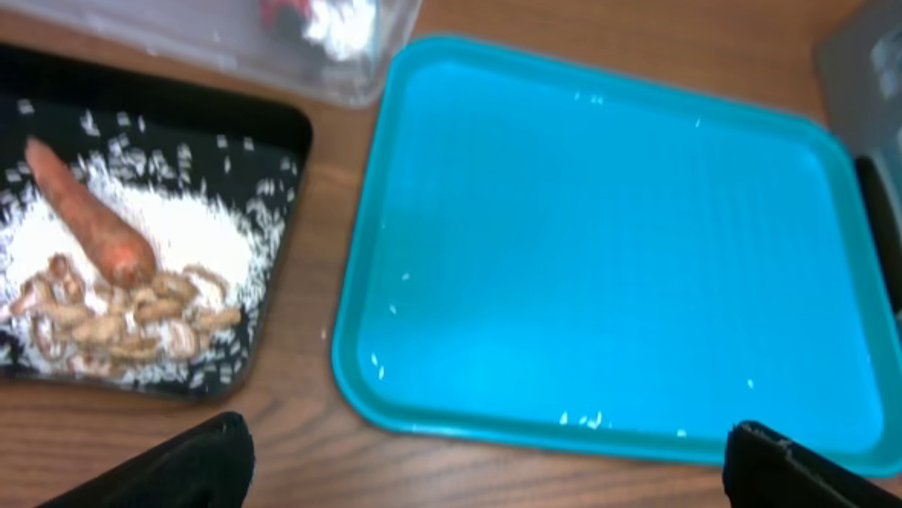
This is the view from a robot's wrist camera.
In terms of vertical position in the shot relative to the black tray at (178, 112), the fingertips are further down.
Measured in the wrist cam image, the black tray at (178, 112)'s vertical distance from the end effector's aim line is 2.0 cm up.
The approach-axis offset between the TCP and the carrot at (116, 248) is 17.3 cm.
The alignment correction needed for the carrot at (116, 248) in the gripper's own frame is 20.3 cm left and 3.8 cm down.
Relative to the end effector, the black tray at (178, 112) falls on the left.
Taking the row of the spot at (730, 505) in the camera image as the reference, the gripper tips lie above it.
